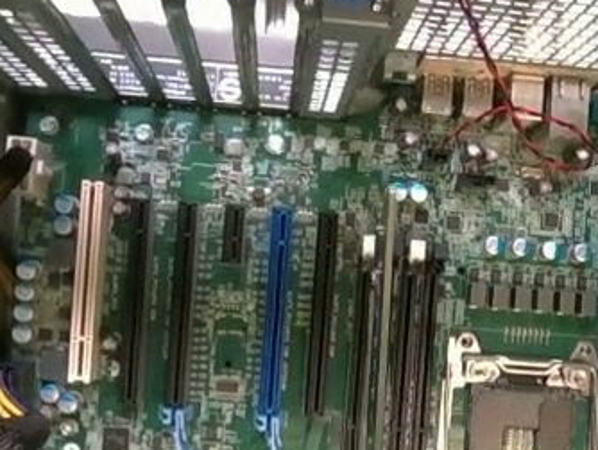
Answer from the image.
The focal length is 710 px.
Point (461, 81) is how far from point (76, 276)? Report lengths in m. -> It comes to 0.186m.
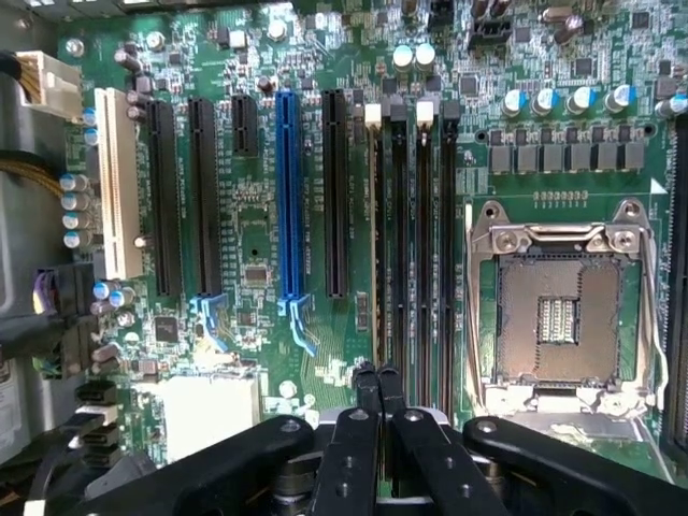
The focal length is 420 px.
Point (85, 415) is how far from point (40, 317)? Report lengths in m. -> It comes to 0.078m.
